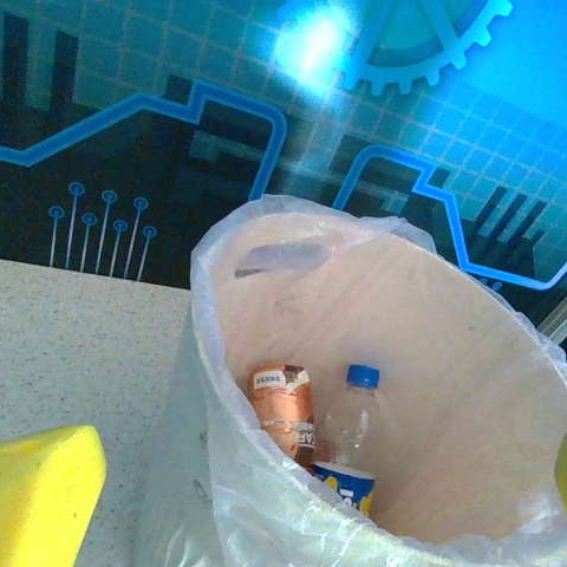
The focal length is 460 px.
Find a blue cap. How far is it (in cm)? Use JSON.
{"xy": [365, 377], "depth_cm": 42.8}
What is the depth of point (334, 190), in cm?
63.0
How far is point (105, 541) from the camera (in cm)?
39.4
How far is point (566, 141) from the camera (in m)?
0.66
